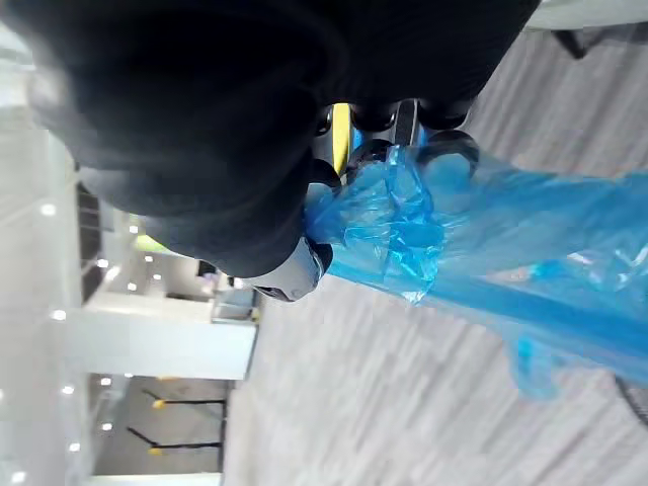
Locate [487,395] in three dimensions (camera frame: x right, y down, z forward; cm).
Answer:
(41.5, 34.3, 74.5)

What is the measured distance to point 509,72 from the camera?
79.4 centimetres

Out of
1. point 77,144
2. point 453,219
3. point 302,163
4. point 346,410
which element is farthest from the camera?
point 346,410

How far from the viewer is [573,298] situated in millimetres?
93

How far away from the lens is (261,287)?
122 millimetres

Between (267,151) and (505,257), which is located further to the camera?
(505,257)

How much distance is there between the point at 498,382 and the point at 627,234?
79.3 centimetres

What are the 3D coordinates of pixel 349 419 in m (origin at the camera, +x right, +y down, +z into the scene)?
(0.143, 0.713, 1.320)

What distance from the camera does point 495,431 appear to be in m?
0.71

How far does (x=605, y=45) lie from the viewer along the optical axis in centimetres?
58.0

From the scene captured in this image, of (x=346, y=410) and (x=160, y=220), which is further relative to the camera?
(x=346, y=410)

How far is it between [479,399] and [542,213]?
2.748 feet

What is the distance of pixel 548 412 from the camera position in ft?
1.98

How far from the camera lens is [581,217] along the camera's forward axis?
0.09 m

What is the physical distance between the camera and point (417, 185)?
0.10m

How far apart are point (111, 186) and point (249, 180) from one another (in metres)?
0.03

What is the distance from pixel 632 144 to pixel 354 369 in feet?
3.76

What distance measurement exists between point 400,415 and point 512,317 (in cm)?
108.7

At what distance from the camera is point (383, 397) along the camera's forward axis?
1130 millimetres

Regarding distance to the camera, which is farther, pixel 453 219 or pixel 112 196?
pixel 453 219

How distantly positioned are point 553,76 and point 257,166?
0.91 meters

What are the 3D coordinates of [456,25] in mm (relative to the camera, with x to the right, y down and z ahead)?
(24, -39, 52)

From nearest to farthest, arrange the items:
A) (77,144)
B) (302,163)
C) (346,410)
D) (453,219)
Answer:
(77,144) → (302,163) → (453,219) → (346,410)
